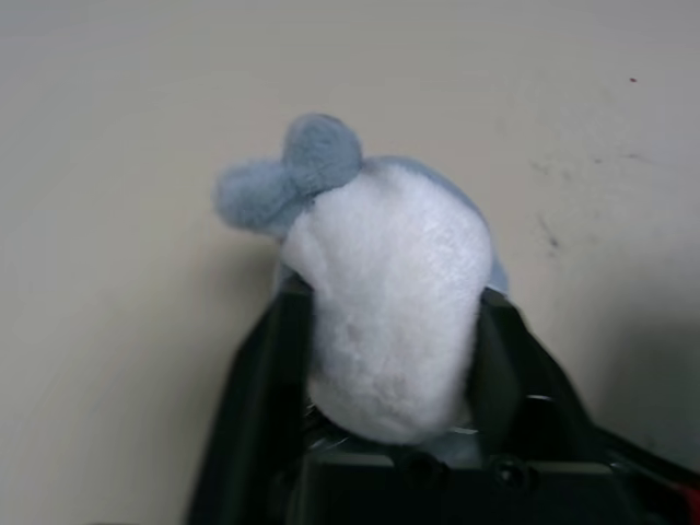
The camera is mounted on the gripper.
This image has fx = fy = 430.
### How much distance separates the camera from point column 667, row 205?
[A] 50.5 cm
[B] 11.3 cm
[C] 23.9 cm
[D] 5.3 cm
C

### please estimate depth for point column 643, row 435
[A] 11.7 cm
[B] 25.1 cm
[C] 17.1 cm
C

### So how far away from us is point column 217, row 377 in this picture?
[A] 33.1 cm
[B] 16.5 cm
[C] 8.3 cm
B

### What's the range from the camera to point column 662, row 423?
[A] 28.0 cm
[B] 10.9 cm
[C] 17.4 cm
C

